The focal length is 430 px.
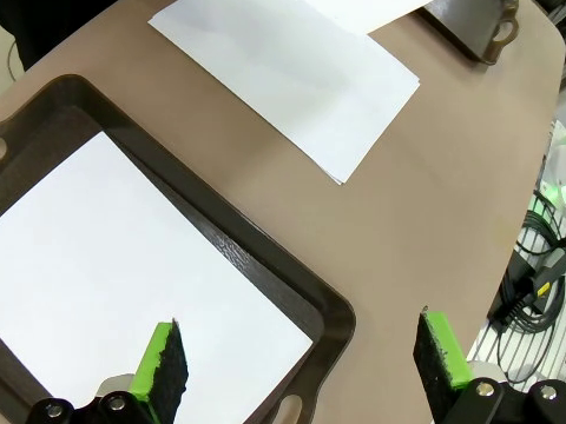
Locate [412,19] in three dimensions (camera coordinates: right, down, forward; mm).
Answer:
(201, -296, 592)

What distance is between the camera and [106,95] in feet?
1.35

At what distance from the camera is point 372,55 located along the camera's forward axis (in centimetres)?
54.1

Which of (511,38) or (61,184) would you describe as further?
(511,38)

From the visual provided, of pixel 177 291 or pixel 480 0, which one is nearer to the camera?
pixel 177 291

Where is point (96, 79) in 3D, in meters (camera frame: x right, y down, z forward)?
(-0.201, -0.141, 0.412)

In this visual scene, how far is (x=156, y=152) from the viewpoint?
0.39m

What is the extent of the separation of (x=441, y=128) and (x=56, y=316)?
0.51 meters

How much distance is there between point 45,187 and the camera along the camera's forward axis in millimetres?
365

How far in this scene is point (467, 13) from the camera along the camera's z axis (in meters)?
0.64

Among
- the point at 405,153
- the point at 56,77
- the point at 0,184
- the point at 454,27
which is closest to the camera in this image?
the point at 0,184

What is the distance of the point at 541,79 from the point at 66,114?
78.7cm

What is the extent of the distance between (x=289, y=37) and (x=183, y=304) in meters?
0.34

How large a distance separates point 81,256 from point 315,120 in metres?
0.29

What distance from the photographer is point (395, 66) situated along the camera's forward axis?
55.0 centimetres

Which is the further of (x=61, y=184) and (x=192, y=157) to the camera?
(x=192, y=157)

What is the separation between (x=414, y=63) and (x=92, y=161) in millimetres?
447

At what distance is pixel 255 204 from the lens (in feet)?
1.43

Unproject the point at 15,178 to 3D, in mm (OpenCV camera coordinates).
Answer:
(-259, -30, 357)

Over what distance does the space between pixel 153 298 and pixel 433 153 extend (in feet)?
1.26

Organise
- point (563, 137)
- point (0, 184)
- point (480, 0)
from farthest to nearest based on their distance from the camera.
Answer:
1. point (563, 137)
2. point (480, 0)
3. point (0, 184)

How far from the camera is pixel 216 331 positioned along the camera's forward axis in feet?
1.26

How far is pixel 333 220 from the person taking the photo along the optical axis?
457mm
